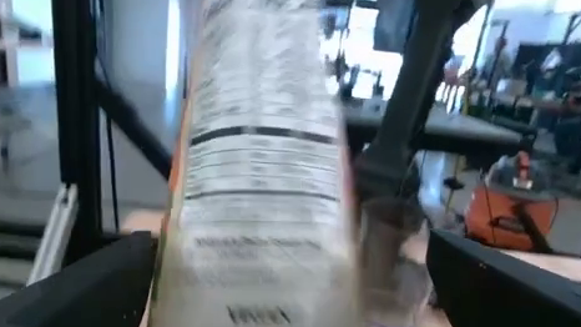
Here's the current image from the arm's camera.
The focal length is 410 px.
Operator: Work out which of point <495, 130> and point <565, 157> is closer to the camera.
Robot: point <495, 130>
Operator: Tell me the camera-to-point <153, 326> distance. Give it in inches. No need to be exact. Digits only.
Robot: 3
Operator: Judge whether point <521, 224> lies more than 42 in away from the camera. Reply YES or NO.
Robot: YES
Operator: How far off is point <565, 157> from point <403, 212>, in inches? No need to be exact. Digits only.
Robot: 178
